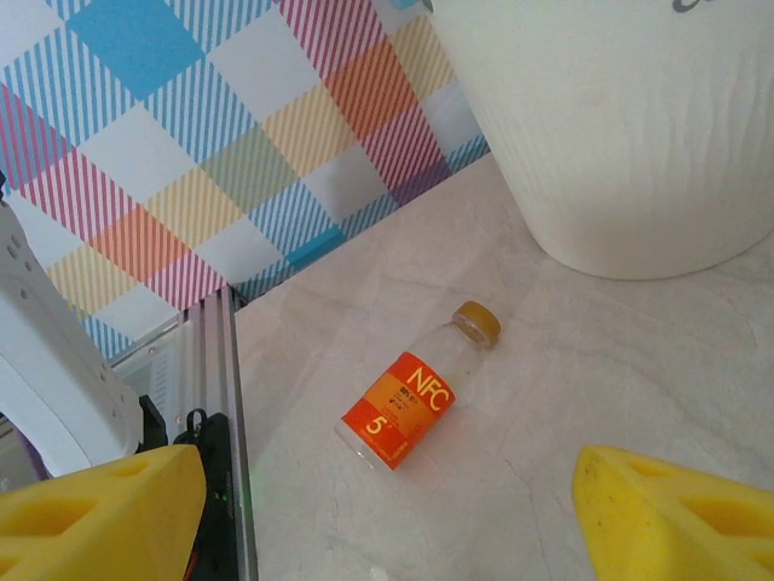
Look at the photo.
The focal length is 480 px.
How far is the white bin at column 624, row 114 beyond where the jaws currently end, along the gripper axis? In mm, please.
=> ~211 mm
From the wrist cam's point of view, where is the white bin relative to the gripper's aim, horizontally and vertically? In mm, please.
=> right 132 mm, then up 45 mm
